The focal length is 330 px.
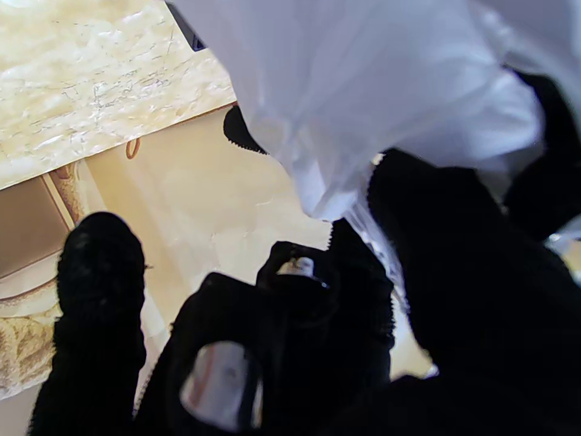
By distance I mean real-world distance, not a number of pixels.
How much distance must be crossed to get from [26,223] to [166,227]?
139 millimetres

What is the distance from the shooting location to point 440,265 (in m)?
0.067

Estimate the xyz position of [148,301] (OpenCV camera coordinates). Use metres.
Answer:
(-0.150, 0.088, 0.335)

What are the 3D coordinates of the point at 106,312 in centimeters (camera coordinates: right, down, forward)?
(-4.9, 2.5, 8.3)

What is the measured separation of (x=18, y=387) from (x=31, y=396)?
14mm

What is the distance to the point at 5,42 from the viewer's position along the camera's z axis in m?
0.177

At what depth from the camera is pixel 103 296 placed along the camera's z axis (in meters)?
0.082

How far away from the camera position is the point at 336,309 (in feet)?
0.334

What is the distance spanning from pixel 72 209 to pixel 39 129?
94 mm

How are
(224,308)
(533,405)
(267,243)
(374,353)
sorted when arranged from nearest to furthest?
(533,405) < (224,308) < (374,353) < (267,243)

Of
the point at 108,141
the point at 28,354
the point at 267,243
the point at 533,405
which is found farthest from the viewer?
the point at 267,243

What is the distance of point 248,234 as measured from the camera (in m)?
0.415

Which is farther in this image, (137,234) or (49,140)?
(137,234)

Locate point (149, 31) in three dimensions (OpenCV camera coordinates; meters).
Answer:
(-0.106, -0.140, 0.237)

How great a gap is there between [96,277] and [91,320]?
0.48 inches

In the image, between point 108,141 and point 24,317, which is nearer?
point 24,317

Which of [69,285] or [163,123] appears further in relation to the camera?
[163,123]

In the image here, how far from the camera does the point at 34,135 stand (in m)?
0.269

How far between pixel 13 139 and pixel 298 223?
0.323 metres

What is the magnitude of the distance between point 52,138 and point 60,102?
0.175ft

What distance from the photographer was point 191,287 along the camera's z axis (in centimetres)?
36.2

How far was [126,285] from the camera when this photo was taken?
0.281 feet

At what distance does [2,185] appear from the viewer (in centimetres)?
30.8
